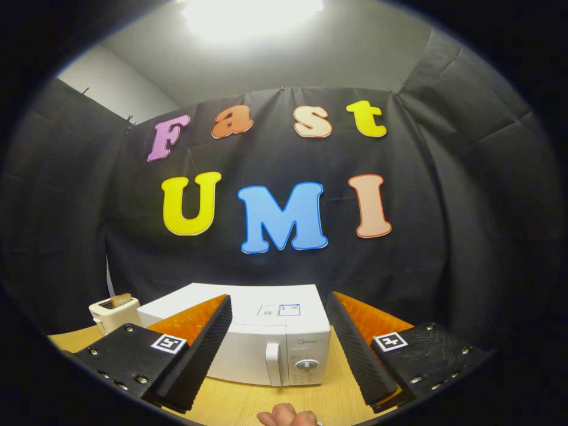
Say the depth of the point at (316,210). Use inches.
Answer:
28.8
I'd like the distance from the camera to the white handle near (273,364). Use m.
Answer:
0.227
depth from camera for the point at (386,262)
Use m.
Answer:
0.666
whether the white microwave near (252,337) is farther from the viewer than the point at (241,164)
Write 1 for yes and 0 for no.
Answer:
0
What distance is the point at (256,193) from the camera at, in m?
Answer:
0.767
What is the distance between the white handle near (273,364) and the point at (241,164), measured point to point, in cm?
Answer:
80.2
